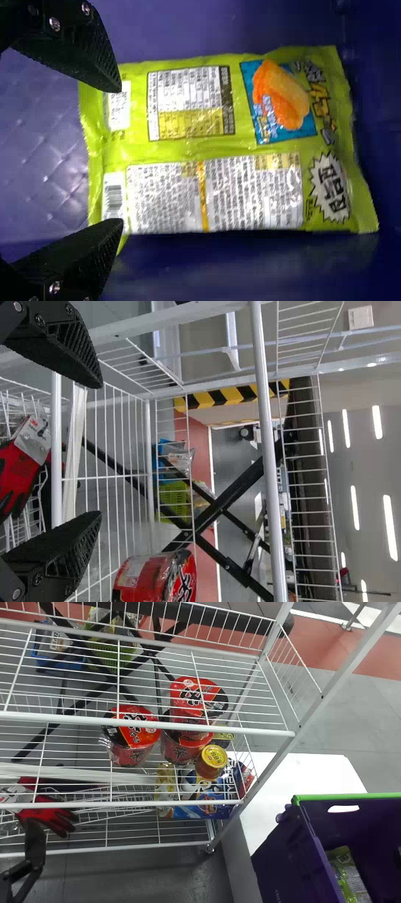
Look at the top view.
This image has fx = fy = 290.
**how big is the snack bag at (238, 145) lengthwise**
~223 mm.

**Can I get the width of the snack bag at (238, 145)?**
~137 mm.

**Depth of the snack bag at (238, 145) from the viewer?**
~218 mm.

